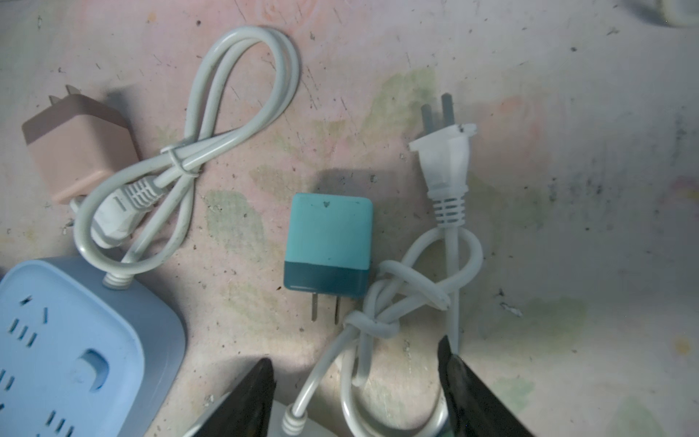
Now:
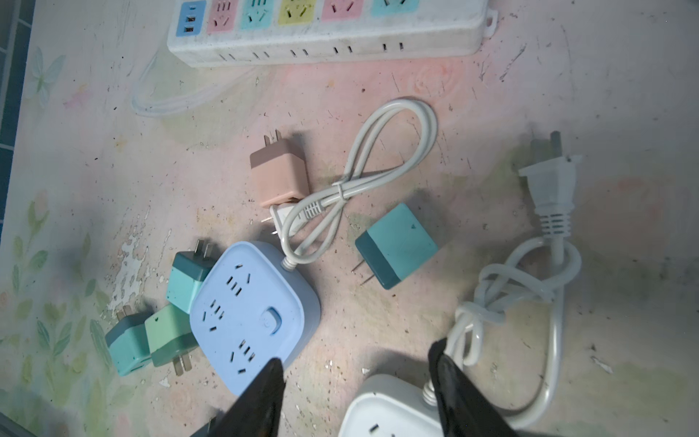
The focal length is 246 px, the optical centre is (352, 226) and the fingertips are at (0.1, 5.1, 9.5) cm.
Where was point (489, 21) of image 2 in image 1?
out of view
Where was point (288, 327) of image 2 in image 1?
[120, 372]
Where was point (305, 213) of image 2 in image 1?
[132, 201]
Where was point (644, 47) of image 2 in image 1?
out of view
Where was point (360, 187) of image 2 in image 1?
[206, 151]
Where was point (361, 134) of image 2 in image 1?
[200, 80]
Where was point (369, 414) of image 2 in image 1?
out of view
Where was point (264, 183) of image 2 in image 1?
[52, 166]
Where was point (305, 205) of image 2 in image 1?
[118, 187]
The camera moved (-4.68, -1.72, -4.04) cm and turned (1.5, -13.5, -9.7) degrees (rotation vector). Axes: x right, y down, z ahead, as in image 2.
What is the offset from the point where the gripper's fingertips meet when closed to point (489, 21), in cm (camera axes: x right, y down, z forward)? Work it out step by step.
In image 1: out of view, so can't triangulate
Depth by eye ≈ 18.3 cm
Right of the camera ≈ 10.2 cm
Down from the camera ≈ -14.3 cm
From the fingertips = (right, down, depth) - fingertips = (10.2, -14.3, 18.3) - (0.1, 5.1, 9.5) = (10.1, -19.4, 8.8) cm
Between the fingers? no
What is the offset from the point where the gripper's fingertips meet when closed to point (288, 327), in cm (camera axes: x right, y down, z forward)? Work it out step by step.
In image 1: (120, 372)
Lens distortion: small
Without the rotation = (120, 372) rotated by (-1.5, 13.5, 9.7) degrees = (192, 324)
Parallax in x = 192 - 288 = -96 px
Pixels from centre = 192 - 352 = -160 px
Depth = (focal length × move right - pixels from centre × move ahead) / parallax = (246 × (-4.68) - (-160) × (-4.04)) / (-96) = (-1151.28 - 646.4) / (-96) = -1797.68 / (-96) = 18.7 cm
Right of the camera ≈ -4.9 cm
Down from the camera ≈ 7.2 cm
From the fingertips = (right, down, depth) - fingertips = (-4.9, 7.2, 18.7) - (0.1, 5.1, 9.5) = (-5.0, 2.1, 9.2) cm
Between the fingers? no
